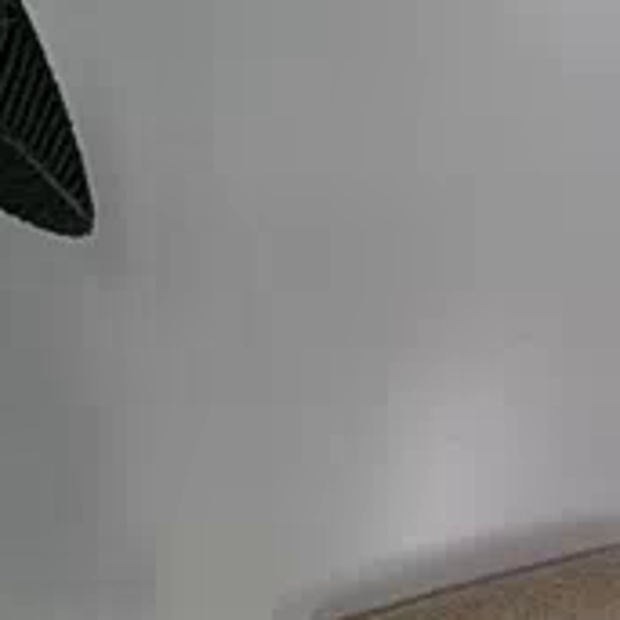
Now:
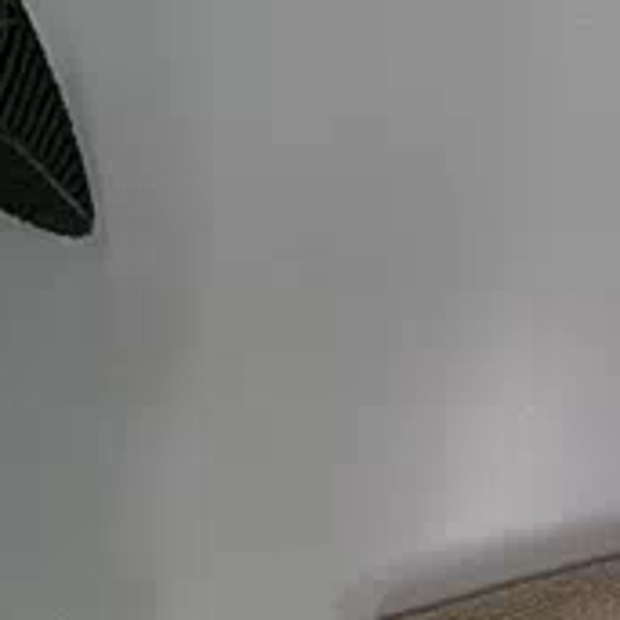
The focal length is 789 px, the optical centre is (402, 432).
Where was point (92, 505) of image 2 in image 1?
[52, 524]
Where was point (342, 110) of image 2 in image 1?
[275, 182]
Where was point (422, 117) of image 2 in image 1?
[344, 188]
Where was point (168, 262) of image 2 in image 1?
[123, 311]
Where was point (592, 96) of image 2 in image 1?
[491, 169]
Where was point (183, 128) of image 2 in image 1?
[137, 198]
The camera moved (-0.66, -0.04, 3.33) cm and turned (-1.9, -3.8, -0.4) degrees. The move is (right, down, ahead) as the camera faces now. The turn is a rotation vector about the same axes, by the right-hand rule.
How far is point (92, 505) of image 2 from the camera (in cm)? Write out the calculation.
Match in image 1: (52, 524)
Lens distortion: small
With the camera's turn undone = (52, 524) rotated by (1.9, 3.8, 0.4) degrees = (113, 493)
Shift in x = 113 - 92 = 21 px
Pixels from centre = 113 - 402 = -289 px
Depth = (focal length * move right - pixels from centre * move ahead) / shift = (789 * (-0.66) - (-289) * 3.33) / 21 = (-520.74 - (-962.37)) / 21 = 441.63 / 21 = 21.0 cm
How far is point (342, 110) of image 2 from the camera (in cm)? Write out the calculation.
Match in image 1: (275, 182)
Lens distortion: small
With the camera's turn undone = (275, 182) rotated by (1.9, 3.8, 0.4) degrees = (329, 154)
Shift in y = 154 - 110 = 44 px
Pixels from centre = 154 - 432 = -278 px
Depth = (focal length * move down - pixels from centre * move ahead) / shift = (789 * (-0.04) - (-278) * 3.33) / 44 = (-31.56 - (-925.74)) / 44 = 894.18 / 44 = 20.3 cm
